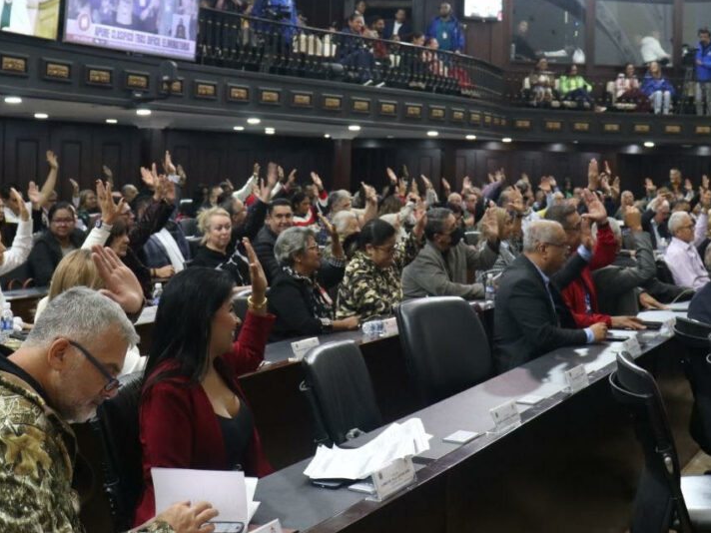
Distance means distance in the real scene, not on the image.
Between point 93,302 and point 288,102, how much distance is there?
39.4 ft

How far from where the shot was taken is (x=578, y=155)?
69.7ft

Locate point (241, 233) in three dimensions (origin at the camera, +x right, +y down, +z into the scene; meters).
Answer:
(-0.82, -0.24, 7.00)

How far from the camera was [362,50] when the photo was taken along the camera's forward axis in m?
15.4

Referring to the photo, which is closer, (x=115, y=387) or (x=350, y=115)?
(x=115, y=387)

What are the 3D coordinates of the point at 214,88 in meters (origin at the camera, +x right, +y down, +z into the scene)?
(-1.85, -2.33, 12.73)

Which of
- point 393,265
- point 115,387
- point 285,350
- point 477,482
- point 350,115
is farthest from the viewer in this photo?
point 350,115

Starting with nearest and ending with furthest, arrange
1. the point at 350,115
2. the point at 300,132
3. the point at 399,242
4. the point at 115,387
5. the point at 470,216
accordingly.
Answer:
the point at 115,387 → the point at 399,242 → the point at 470,216 → the point at 350,115 → the point at 300,132

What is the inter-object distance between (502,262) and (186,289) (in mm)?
4668

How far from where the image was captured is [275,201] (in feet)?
22.2

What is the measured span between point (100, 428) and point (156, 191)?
3.89 m

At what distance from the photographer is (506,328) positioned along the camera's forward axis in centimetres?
489

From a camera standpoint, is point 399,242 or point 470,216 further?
point 470,216

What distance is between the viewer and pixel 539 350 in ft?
15.7

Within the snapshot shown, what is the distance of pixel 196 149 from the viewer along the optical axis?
1805cm

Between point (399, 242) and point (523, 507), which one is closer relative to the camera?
point (523, 507)

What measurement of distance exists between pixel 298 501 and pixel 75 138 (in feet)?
48.3

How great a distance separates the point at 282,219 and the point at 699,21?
1784 cm

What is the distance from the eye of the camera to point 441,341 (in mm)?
4382

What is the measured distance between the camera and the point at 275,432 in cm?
463

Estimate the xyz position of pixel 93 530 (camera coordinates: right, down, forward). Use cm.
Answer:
(-98, 99, 365)

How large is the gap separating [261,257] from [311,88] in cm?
830

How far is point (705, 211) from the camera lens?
11027 mm
